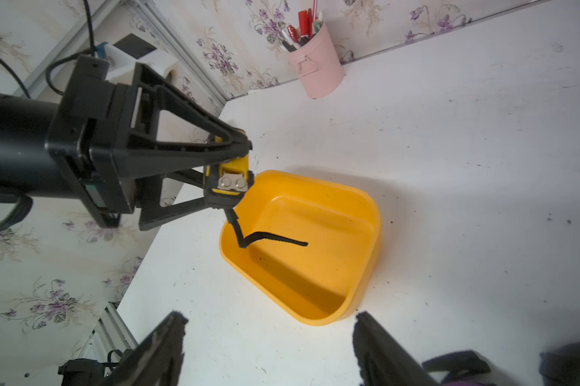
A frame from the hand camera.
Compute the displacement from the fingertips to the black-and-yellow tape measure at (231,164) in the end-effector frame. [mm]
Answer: 26mm to the left, then 33mm up, then 100mm forward
